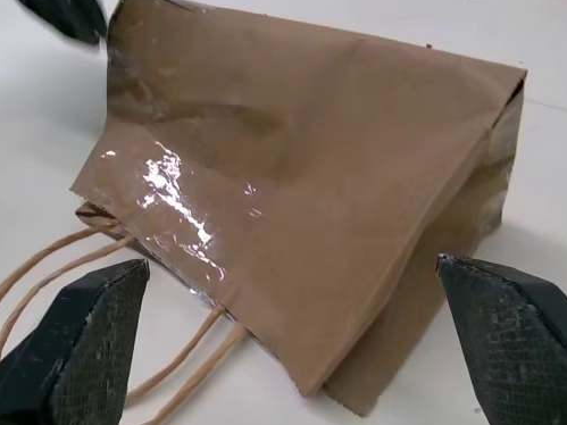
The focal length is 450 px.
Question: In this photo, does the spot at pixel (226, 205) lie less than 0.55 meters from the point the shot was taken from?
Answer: Yes.

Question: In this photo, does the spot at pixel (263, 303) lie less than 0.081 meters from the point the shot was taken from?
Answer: No.

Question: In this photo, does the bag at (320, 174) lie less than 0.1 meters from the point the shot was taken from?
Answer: No.

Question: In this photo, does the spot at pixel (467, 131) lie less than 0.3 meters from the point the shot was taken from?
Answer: Yes.

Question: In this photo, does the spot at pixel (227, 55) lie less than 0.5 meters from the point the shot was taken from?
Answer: Yes.

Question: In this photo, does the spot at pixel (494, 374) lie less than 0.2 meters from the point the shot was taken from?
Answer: Yes.

